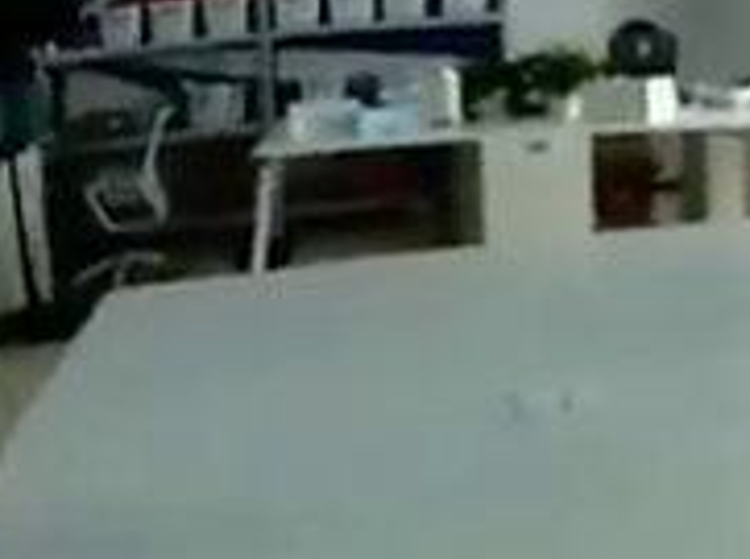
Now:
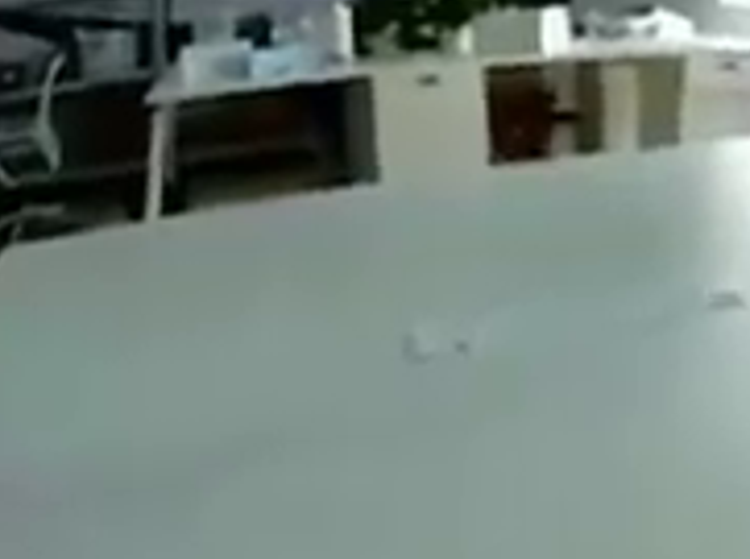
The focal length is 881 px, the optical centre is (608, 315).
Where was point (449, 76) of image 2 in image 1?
[557, 143]
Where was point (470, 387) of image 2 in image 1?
[577, 443]
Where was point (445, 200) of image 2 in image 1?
[551, 264]
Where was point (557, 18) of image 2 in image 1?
[663, 88]
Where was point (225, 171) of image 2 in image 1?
[331, 228]
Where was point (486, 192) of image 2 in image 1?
[592, 257]
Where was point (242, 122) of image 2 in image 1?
[350, 180]
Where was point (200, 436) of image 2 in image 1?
[309, 479]
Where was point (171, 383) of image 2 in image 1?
[280, 426]
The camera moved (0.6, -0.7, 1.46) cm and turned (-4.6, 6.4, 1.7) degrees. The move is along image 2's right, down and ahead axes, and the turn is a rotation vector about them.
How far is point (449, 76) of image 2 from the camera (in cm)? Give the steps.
Match in image 1: (557, 143)
Lens distortion: too large to triangulate
Estimated depth: about 299.8 cm
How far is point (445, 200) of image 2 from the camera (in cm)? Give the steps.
Match in image 1: (551, 264)
Lens distortion: small
Corrected for the turn = (551, 264) rotated by (4.6, -6.4, -1.7) degrees = (448, 195)
Disparity in y = 195 - 200 = -5 px, too small to triangulate
Estimated depth: about 110.5 cm
